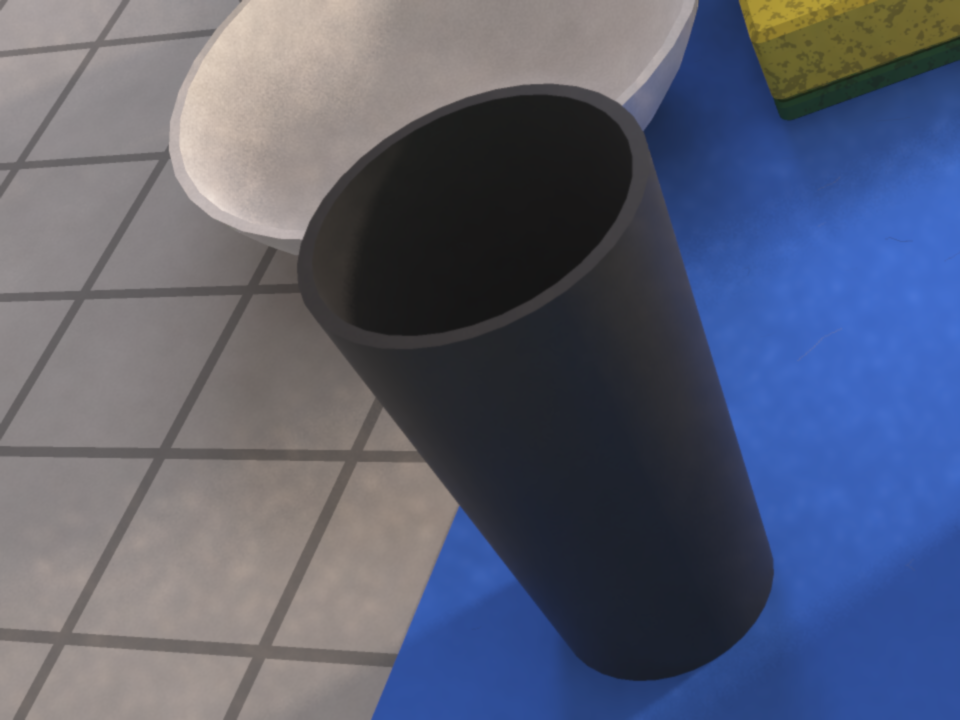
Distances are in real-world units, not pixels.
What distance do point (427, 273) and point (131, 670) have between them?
0.447 feet

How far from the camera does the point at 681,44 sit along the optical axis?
0.526m

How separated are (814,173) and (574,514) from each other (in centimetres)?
16.3

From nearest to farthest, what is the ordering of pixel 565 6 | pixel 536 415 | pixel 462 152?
pixel 536 415 → pixel 462 152 → pixel 565 6

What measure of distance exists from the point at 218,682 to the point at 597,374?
0.501ft

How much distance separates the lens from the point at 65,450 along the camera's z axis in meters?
0.569

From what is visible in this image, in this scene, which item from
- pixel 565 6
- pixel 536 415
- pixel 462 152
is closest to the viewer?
pixel 536 415

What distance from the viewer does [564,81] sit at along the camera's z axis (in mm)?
591

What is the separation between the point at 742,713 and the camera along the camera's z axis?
42.9 centimetres

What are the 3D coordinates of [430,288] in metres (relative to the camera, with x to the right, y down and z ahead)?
(-0.010, -0.014, 0.426)

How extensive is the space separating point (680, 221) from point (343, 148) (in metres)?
0.111

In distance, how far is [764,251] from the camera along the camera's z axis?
20.45 inches

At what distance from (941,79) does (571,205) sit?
0.156 m

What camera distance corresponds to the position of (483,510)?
1.339ft

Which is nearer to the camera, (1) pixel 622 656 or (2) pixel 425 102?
(1) pixel 622 656

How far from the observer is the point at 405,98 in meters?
0.613

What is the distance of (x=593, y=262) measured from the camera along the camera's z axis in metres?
0.366

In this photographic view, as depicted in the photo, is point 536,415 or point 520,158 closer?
point 536,415

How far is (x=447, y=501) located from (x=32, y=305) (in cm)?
17.5

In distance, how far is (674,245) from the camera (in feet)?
1.284

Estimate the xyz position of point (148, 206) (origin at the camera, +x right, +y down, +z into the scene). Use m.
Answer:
(-0.095, -0.044, 0.634)

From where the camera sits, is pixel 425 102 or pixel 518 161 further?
pixel 425 102

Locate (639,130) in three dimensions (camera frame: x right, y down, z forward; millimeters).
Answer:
(28, -40, 386)
